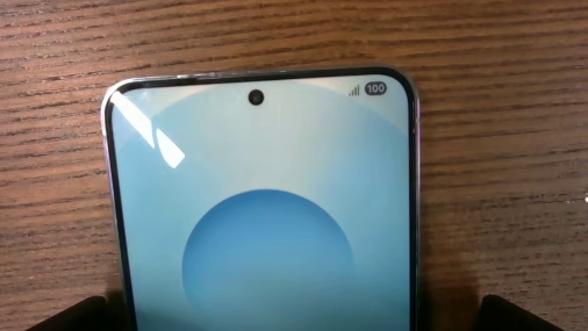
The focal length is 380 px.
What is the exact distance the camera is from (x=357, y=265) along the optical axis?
9.1 centimetres

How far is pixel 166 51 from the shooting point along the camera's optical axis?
9.2cm

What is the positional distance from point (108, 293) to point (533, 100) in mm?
118

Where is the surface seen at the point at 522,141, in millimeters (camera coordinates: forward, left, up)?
(92, -56, 6)

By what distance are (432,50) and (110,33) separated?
77 mm

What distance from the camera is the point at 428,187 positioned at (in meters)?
0.094

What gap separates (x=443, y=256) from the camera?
0.095 meters

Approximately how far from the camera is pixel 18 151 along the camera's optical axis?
0.309 feet

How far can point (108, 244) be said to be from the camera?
0.096 metres

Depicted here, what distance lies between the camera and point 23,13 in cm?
9.1

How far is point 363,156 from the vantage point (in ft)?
0.287

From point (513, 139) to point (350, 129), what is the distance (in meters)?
0.042

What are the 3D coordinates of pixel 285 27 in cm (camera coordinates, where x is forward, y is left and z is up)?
(9.1, 0.2, 3.3)

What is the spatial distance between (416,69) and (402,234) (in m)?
0.040

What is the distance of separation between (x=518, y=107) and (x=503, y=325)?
0.052 meters

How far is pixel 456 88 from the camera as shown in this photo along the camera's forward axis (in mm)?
91

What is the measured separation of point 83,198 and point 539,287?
120mm

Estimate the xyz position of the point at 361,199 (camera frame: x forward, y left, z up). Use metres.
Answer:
(0.089, -0.016, -0.008)
